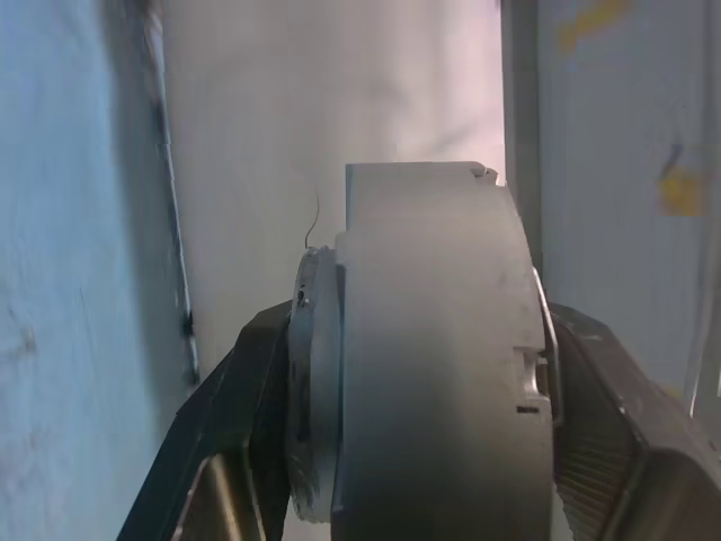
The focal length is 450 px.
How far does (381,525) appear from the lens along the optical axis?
62 millimetres

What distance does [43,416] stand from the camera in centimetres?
22.7

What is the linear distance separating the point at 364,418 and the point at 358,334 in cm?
1.2

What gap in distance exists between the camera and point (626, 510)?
63mm

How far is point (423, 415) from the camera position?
0.063 m

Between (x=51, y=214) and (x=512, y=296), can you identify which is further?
(x=51, y=214)

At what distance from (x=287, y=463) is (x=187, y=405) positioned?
19mm

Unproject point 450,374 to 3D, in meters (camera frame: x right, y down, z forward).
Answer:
(0.013, 0.015, 0.065)

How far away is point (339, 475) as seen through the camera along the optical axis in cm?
6.3

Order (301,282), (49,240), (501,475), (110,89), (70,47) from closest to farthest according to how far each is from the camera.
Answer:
(501,475)
(301,282)
(49,240)
(70,47)
(110,89)

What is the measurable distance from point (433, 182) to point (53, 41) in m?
0.337

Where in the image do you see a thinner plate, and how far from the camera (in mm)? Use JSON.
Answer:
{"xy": [310, 395], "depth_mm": 72}

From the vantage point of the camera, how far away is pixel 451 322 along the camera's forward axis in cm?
6.8

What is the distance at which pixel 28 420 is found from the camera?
214 mm

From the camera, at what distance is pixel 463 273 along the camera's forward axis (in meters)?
0.073

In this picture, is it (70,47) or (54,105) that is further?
(70,47)

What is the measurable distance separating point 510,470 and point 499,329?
2.0 centimetres

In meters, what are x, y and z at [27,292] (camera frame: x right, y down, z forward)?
(-0.172, 0.009, 0.228)
